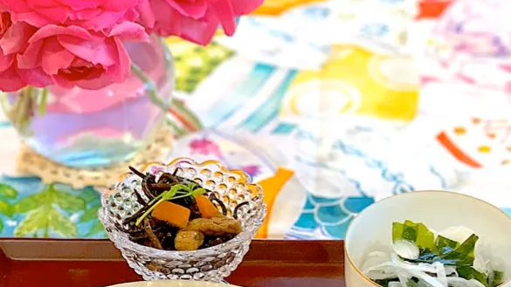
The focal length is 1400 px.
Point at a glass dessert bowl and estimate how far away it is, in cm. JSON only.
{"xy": [190, 188], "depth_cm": 67.0}
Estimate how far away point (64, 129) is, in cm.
81.6
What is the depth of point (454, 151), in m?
0.883
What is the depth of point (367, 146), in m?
0.882
